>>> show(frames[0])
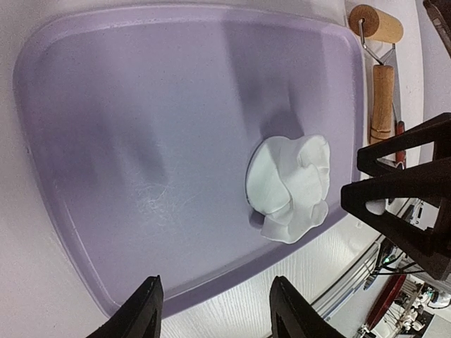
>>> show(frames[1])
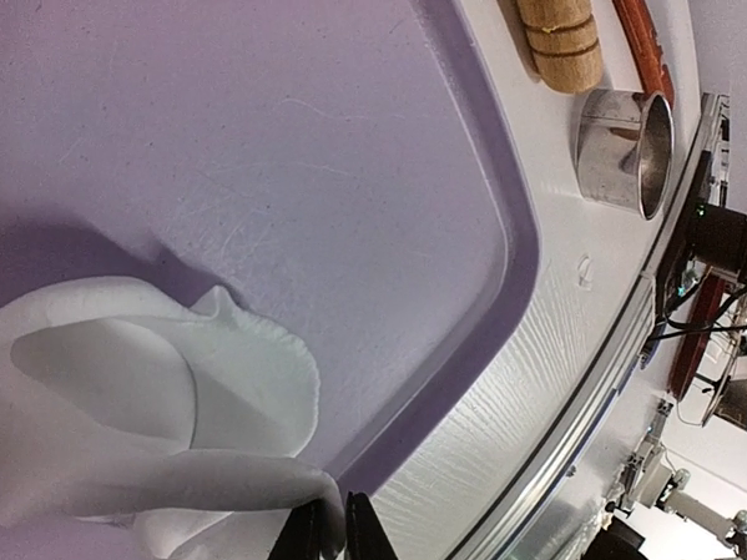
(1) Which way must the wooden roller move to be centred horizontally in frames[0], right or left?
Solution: Left.
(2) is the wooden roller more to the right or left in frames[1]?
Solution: Right.
